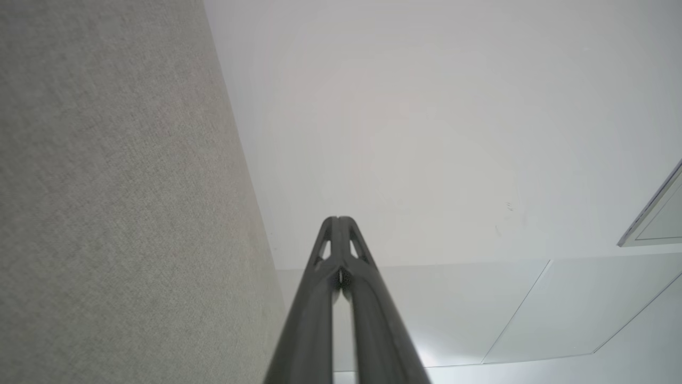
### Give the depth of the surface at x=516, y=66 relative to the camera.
Estimated at 17.8 in.

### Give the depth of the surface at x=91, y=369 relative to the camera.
Estimated at 5.5 in.

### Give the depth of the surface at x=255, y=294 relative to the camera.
Estimated at 16.3 in.

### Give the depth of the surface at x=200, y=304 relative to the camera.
Estimated at 9.9 in.

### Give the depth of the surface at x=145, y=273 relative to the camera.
Estimated at 7.2 in.

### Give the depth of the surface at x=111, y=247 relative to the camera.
Estimated at 6.2 in.

